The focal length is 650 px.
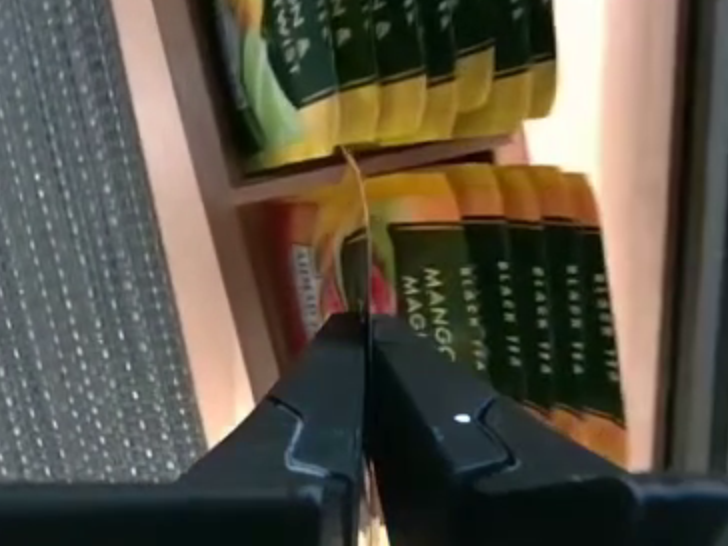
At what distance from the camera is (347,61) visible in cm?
12.6

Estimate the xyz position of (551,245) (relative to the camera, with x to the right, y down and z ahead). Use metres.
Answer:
(0.038, -0.006, 0.137)

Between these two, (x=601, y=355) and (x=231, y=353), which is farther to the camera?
(x=231, y=353)

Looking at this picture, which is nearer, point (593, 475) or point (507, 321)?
point (593, 475)

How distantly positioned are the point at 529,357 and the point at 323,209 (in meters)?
0.06

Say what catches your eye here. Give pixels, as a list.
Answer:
- thin orange tea packet (355, 263)

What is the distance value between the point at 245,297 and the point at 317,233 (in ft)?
0.09

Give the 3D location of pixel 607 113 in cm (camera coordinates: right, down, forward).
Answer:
(7.6, -5.0, 20.8)

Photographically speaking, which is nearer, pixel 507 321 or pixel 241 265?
pixel 507 321

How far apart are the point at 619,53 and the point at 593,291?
4.02 inches

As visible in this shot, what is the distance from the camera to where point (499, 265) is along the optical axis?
13.9 centimetres

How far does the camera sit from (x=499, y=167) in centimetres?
13.8

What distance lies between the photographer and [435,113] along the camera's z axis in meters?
0.13

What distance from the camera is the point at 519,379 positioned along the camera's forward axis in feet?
0.47

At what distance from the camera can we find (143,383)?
21.4 cm

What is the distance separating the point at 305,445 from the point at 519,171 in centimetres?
8.9

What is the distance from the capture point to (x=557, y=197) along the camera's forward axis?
0.445 ft

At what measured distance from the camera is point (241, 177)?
0.16 metres
